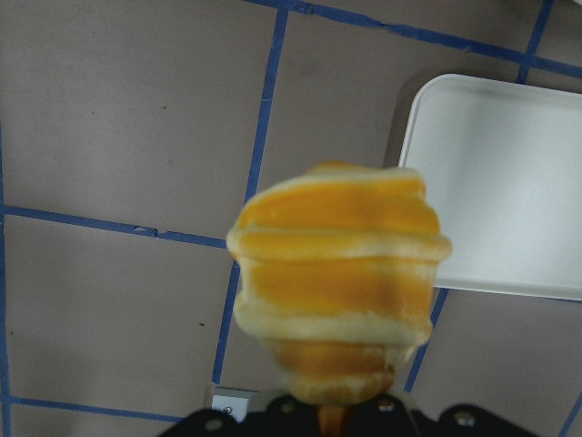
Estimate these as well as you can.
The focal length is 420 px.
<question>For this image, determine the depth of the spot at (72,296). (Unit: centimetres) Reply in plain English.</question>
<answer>From where the picture was taken, the spot at (72,296) is about 46.2 cm away.</answer>
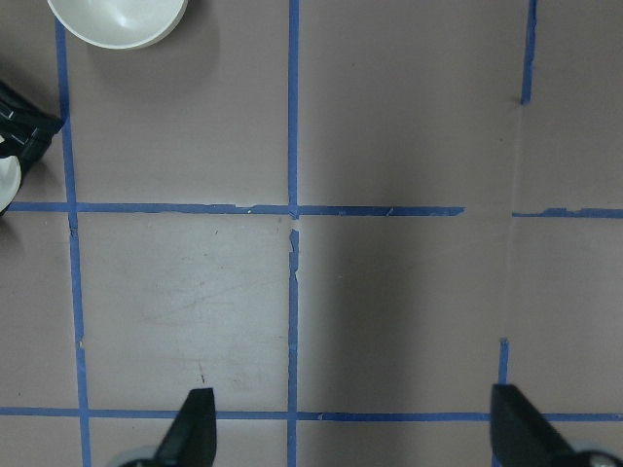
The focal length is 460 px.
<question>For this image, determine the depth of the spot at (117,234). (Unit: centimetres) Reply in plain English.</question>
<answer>From where the picture was taken, the spot at (117,234) is about 49.9 cm away.</answer>
